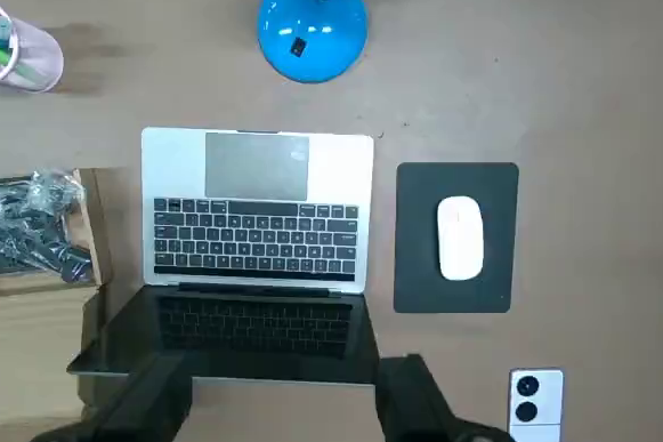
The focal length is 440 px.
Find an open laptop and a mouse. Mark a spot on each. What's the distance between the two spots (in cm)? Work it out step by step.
Open laptop: pixel (258, 233), depth ≈ 59.6 cm
Mouse: pixel (460, 238), depth ≈ 57.7 cm
Gap in the image plane ≈ 26.6 cm
Depth gap = 59.6 − 57.7 = 1.9 cm
Straight-line distance = √(gap in the image plane² + depth gap²) = √(26.6² + 1.9²) = 26.7 cm
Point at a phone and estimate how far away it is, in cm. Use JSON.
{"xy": [535, 404], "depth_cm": 63.3}
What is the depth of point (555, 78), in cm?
57.1
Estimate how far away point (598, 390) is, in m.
0.631
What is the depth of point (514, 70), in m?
0.570
